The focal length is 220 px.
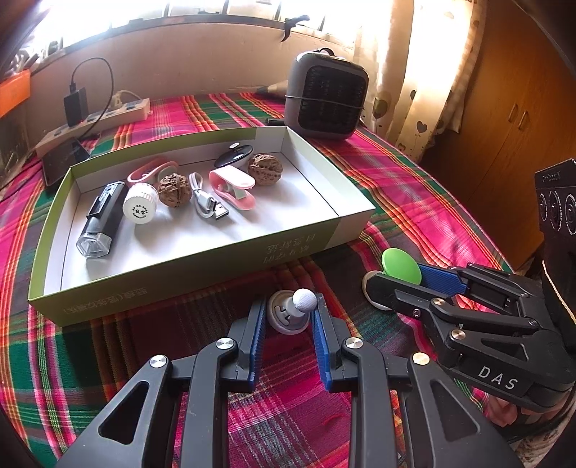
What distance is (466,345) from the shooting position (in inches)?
2.28

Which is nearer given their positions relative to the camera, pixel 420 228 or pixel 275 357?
pixel 275 357

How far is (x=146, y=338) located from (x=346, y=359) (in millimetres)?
105

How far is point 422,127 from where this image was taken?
673 mm

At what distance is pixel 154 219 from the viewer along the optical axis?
0.149m

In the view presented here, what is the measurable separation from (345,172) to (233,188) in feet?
0.497

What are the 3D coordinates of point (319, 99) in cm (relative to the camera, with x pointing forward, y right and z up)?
(25.1, 4.2, 19.5)

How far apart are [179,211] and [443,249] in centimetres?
26.2

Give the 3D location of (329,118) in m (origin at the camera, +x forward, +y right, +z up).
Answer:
(0.275, 0.059, 0.178)

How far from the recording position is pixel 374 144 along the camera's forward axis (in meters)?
0.361

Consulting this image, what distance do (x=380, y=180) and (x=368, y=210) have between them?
140 millimetres

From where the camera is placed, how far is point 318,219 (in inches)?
7.26

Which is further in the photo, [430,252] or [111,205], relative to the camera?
[430,252]

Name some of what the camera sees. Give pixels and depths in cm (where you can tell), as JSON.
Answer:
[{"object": "pink clip", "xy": [232, 187], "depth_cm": 16.6}, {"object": "small white ball-topped knob", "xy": [304, 299], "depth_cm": 10.2}, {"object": "white cap", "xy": [139, 203], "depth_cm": 13.0}, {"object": "black flashlight", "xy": [99, 220], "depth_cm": 11.2}, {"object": "shallow cardboard box", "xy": [335, 230], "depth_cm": 14.8}, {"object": "white USB cable", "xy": [207, 202]}]

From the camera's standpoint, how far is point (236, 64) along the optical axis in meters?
0.403

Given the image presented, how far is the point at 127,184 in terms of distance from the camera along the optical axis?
0.492 ft

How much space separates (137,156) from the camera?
0.534ft

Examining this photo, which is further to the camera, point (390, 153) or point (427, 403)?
point (390, 153)
